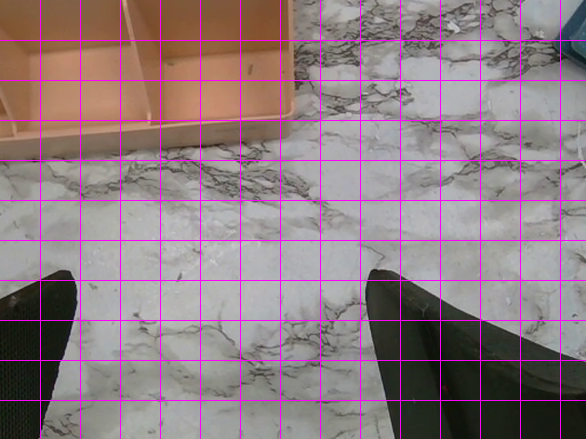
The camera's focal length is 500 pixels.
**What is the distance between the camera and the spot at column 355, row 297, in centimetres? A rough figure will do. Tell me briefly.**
Somewhere near 31cm.

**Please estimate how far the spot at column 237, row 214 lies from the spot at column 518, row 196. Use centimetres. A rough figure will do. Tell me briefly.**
~18cm

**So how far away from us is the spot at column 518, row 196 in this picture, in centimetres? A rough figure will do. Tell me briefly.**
The camera is 33cm from the spot at column 518, row 196.

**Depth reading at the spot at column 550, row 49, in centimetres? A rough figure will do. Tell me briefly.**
34cm.

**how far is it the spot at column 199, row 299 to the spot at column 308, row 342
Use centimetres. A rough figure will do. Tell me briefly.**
Around 7cm.

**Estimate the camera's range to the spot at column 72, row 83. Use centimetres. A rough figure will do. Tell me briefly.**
30cm.

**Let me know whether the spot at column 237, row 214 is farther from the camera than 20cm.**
Yep

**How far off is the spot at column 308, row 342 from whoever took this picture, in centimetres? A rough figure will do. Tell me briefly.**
Close to 31cm.

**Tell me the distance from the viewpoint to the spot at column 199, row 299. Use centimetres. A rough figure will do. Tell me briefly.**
It's about 31cm away.

